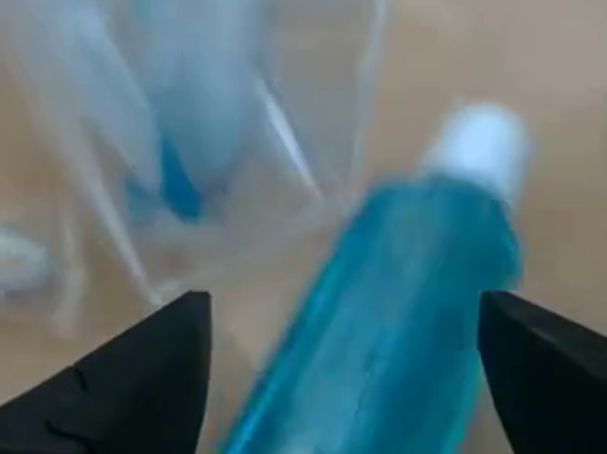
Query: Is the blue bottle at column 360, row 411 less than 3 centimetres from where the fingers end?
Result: yes
